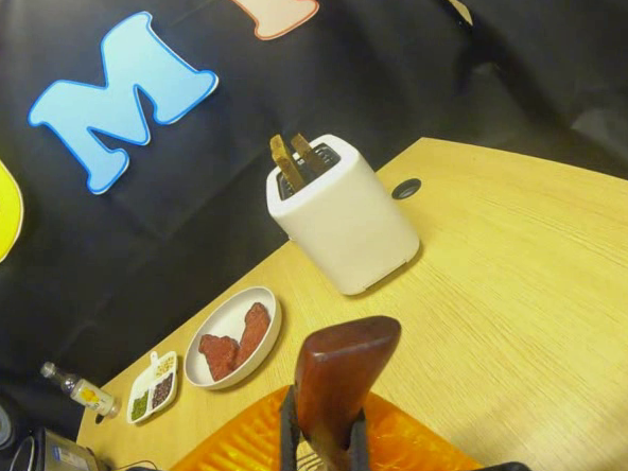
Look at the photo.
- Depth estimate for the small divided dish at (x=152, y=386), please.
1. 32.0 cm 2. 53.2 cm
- 2. 53.2 cm
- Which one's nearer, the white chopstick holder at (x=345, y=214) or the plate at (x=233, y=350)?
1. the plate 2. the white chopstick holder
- 2. the white chopstick holder
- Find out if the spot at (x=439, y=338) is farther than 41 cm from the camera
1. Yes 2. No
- 2. No
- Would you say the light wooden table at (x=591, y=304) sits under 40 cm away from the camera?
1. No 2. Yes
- 2. Yes
